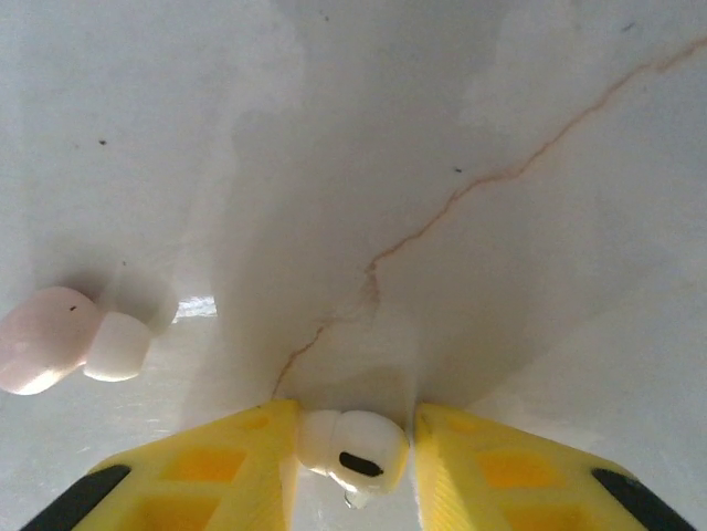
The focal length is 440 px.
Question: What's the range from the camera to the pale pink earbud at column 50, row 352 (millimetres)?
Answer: 71 millimetres.

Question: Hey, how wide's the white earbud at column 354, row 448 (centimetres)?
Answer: 1.5 centimetres.

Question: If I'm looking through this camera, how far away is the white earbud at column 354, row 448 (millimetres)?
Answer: 81 millimetres.

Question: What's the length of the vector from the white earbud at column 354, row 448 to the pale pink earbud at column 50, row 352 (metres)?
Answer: 0.055 metres.

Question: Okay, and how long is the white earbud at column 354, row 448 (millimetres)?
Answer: 21 millimetres.

